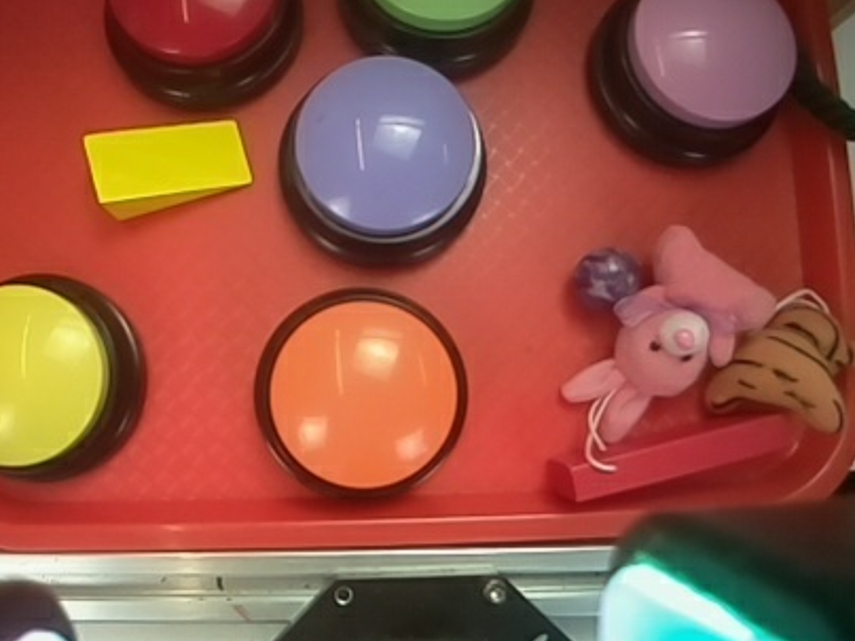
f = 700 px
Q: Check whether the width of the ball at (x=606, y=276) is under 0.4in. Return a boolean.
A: false
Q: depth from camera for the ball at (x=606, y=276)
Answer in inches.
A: 10.8in
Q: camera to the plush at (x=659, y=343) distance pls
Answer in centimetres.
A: 27.4cm
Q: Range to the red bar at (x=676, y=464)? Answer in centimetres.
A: 27.8cm
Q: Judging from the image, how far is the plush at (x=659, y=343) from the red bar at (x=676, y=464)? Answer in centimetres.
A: 4.9cm
